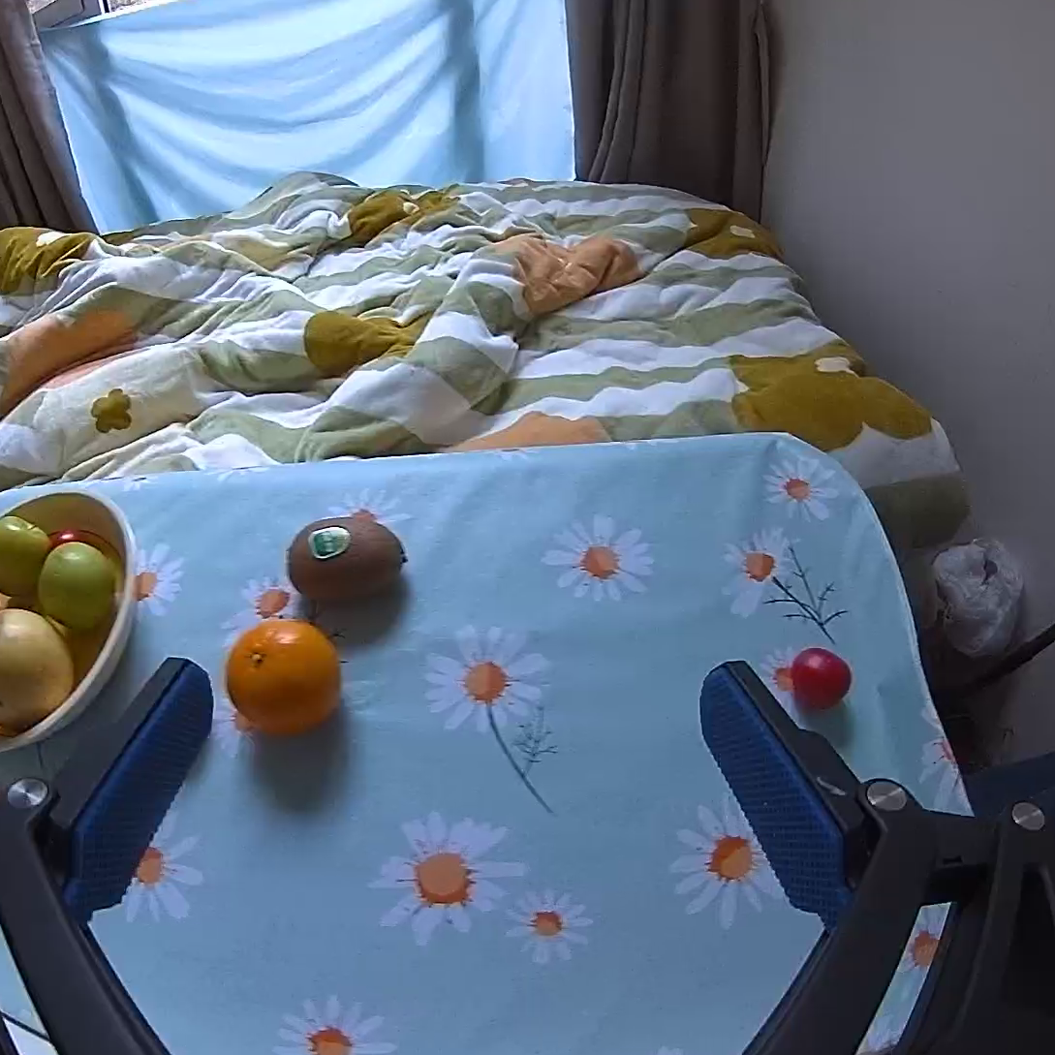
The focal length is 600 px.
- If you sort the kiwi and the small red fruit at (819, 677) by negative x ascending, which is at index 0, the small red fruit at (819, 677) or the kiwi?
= the small red fruit
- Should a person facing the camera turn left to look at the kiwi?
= no
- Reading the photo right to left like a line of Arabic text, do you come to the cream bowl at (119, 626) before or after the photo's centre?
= after
